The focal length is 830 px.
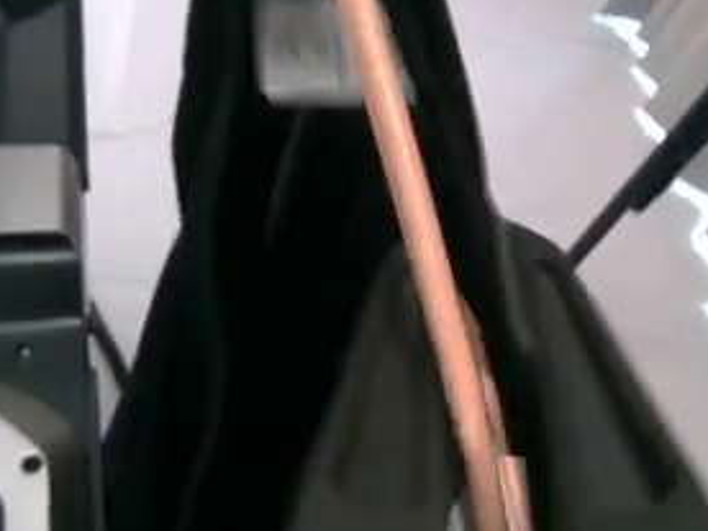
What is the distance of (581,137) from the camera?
5.768 ft

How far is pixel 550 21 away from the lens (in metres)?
1.970

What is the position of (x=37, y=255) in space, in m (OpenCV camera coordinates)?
(-0.138, -0.005, 0.370)

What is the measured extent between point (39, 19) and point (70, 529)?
10.51 inches

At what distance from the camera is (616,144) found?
1.784m

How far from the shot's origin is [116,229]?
128.4cm

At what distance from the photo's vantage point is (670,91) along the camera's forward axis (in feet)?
6.137

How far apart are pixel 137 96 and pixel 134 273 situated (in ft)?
1.189

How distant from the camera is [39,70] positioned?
0.424 m

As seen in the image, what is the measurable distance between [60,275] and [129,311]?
862 mm

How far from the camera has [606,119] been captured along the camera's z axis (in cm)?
182.2

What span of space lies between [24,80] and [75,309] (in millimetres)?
122

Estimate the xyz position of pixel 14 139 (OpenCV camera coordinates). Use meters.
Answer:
(-0.158, -0.059, 0.395)

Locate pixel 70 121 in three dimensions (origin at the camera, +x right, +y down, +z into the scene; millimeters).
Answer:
(-138, -70, 412)

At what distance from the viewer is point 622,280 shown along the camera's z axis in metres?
1.558

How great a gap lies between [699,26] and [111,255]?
53.41 inches

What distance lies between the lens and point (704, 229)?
5.558 ft
